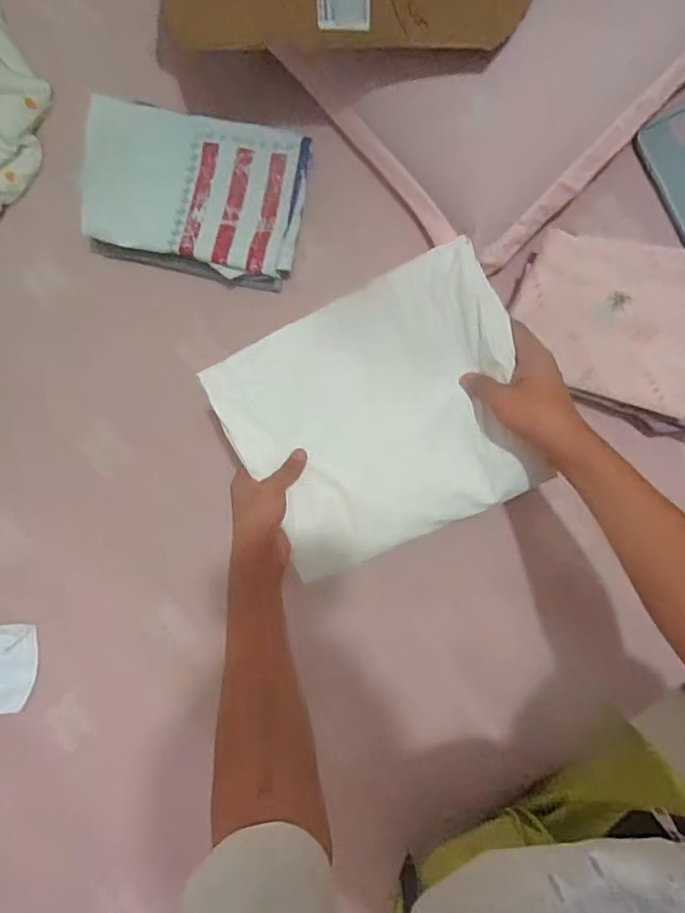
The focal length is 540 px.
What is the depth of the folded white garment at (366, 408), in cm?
52.8
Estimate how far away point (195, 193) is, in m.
0.638
